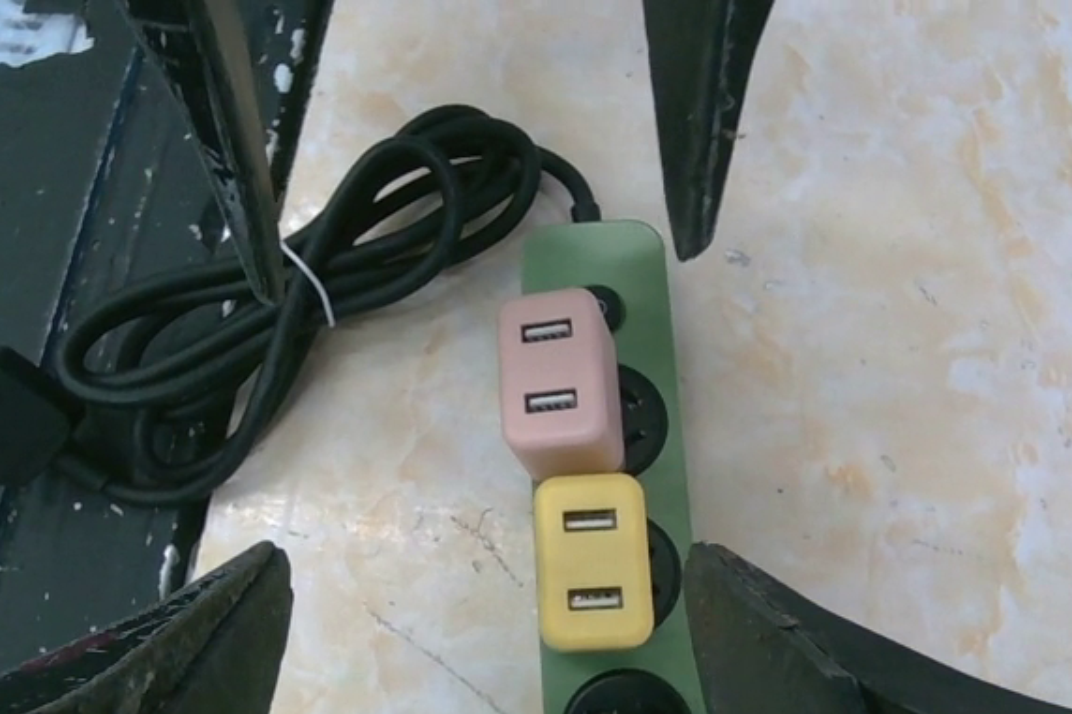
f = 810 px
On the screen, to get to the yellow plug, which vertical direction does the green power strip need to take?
down
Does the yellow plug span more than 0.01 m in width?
yes
